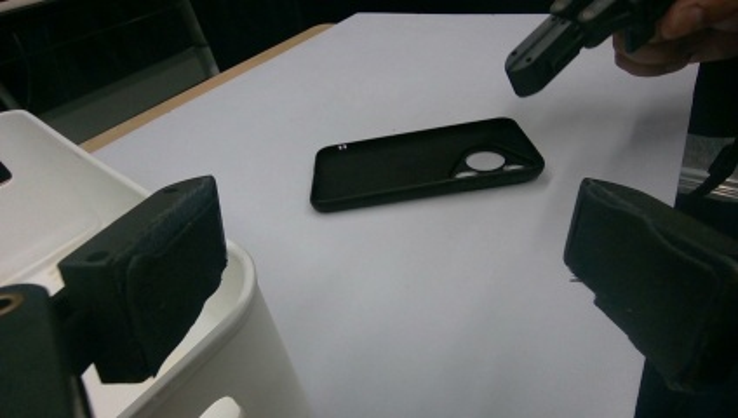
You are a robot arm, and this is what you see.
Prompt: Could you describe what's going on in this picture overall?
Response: A black phone case with a round opening near one end lies on a pale tabletop, with a white plastic container at the left. Dark gripper jaws poke in from both sides, and at the top right a hand is by another dark device. The background beyond the table is dim.

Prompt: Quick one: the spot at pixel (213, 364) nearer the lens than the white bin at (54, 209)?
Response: yes

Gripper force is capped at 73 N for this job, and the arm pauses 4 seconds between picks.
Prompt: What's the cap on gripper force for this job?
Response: 73 N

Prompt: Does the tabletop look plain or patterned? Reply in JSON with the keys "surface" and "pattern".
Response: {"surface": "tabletop", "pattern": "plain"}

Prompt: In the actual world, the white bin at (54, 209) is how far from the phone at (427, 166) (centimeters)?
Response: 27.9 centimetres

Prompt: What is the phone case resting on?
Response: The pale tabletop

